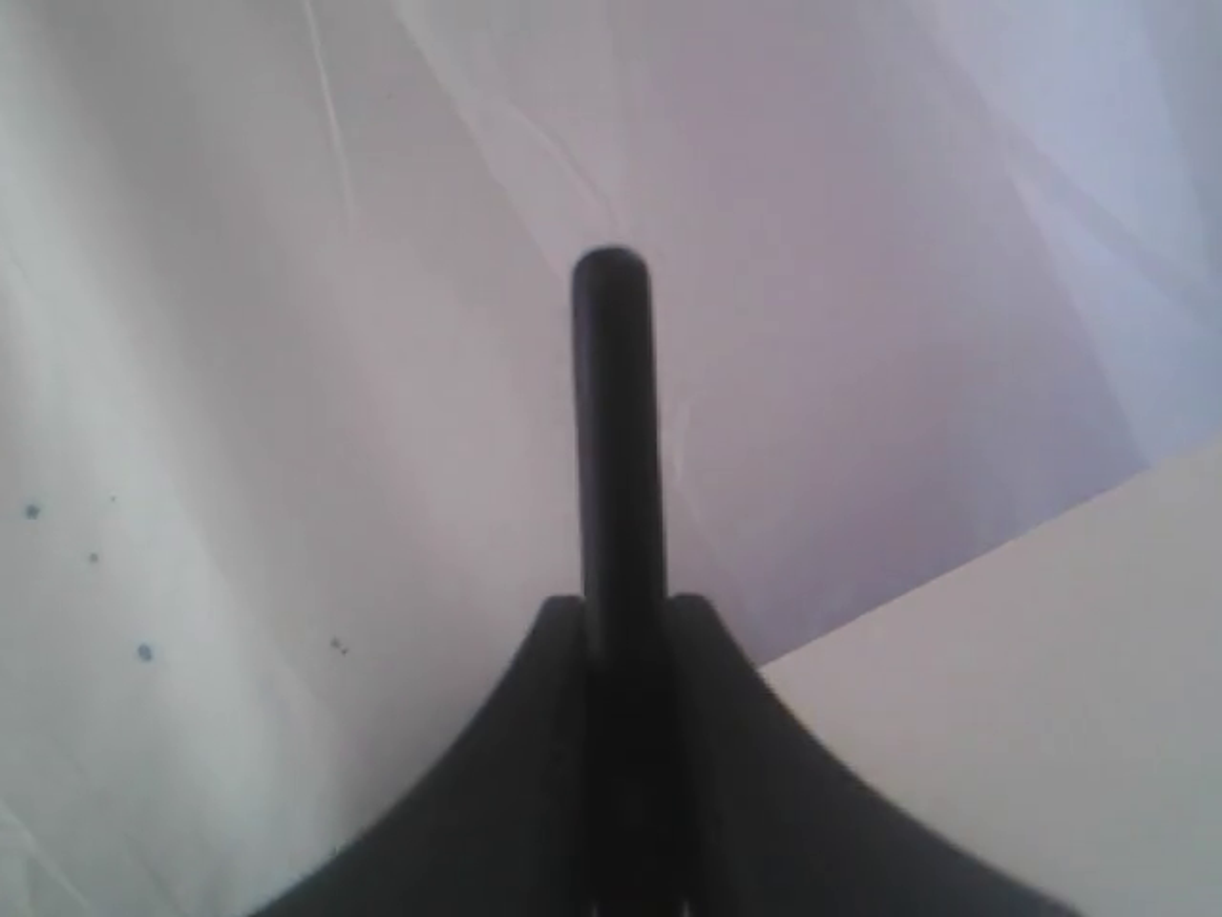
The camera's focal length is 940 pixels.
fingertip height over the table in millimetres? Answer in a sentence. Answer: The tool tip's height over the table is 218 millimetres.
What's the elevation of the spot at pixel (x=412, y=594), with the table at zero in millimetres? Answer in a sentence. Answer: Measured up from the table, the spot at pixel (x=412, y=594) is at 94 millimetres.
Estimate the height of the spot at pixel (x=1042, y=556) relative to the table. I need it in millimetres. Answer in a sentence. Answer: The spot at pixel (x=1042, y=556) is 0 millimetres above the table.
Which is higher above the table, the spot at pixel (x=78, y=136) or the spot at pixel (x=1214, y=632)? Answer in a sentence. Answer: The one that's higher is the spot at pixel (x=78, y=136).
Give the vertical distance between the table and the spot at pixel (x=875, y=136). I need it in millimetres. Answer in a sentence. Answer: The spot at pixel (x=875, y=136) is 207 millimetres above the table.
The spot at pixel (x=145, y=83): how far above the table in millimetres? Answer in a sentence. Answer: Measured up from the table, the spot at pixel (x=145, y=83) is at 407 millimetres.
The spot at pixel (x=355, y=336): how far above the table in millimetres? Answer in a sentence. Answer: The spot at pixel (x=355, y=336) is 245 millimetres above the table.
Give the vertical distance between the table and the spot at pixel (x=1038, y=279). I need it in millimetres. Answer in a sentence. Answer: The spot at pixel (x=1038, y=279) is 90 millimetres above the table.
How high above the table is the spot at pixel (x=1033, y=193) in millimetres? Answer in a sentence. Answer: Measured up from the table, the spot at pixel (x=1033, y=193) is at 136 millimetres.
